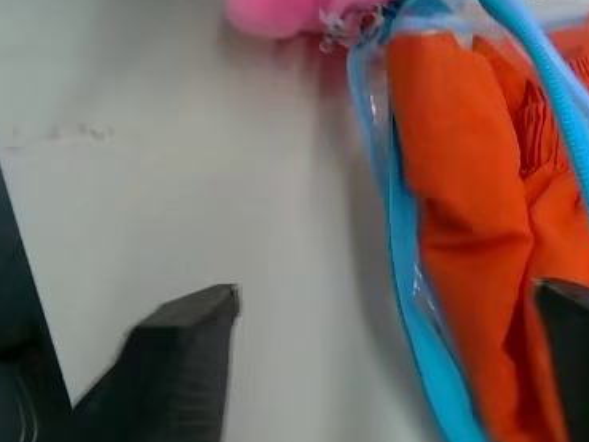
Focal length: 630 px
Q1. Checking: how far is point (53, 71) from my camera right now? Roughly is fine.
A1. 0.27 meters.

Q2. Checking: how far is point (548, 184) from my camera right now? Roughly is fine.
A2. 0.18 meters.

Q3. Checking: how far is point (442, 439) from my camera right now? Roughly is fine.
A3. 0.17 meters.

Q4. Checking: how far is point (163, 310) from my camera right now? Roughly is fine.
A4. 0.09 meters.

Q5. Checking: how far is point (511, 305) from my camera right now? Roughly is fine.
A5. 0.17 meters.

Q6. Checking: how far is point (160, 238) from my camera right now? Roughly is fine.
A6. 0.22 meters.

